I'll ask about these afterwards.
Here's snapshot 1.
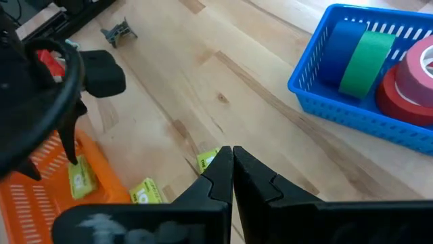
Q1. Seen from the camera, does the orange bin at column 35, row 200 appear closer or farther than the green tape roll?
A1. farther

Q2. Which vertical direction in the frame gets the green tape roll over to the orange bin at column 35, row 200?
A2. down

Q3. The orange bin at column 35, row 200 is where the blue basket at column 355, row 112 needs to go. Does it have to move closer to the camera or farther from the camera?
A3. farther

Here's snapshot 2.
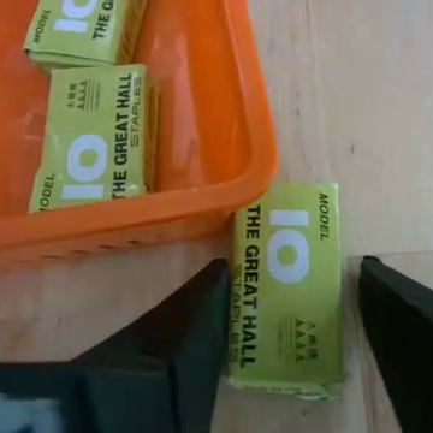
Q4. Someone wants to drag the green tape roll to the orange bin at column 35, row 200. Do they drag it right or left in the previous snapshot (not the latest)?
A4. left

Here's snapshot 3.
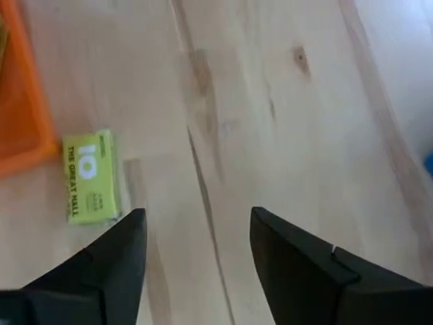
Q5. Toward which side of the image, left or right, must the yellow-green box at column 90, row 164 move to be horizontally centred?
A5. right

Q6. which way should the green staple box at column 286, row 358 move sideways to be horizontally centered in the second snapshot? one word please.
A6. left

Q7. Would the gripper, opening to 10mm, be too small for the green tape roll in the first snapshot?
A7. yes

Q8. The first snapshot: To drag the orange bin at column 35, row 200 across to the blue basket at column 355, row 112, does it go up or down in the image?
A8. up

